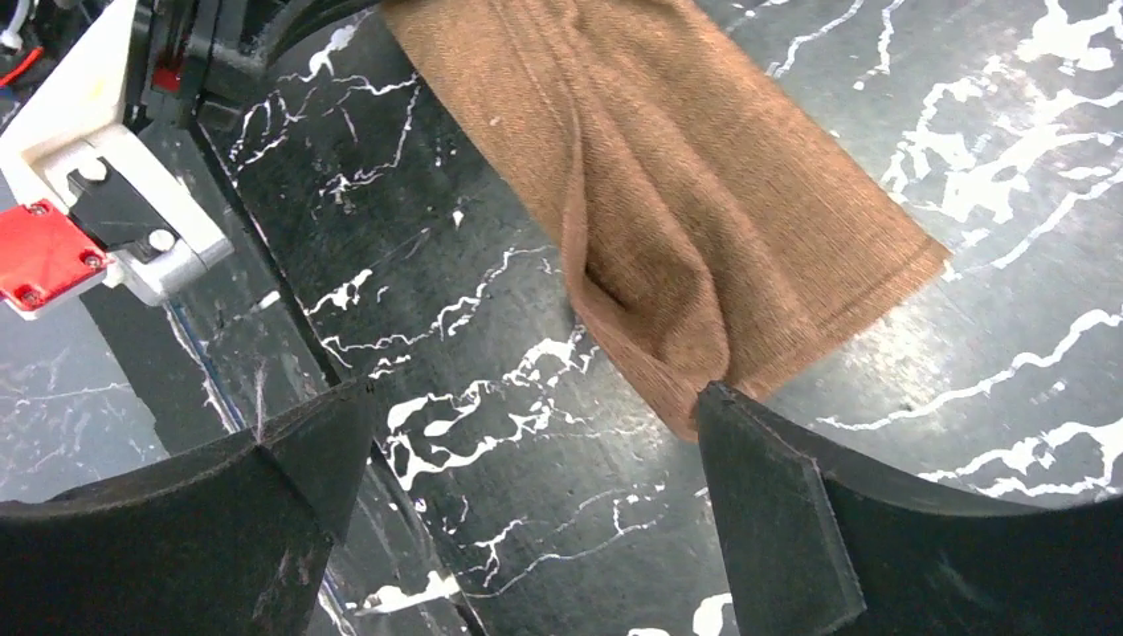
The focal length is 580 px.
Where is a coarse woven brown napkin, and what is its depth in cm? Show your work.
Pixel: (742, 251)
Edge pixels: (542, 227), (755, 67)
Apparent size = sqrt((755 - 542)^2 + (227 - 67)^2) = 266 px
True size ≈ 9.5 cm
Distance from the camera = focal length * true size / apparent size = 580 * 9.5 / 266 = 20.7 cm
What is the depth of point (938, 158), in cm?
20.1
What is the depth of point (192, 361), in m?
0.308
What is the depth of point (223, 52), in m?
0.146
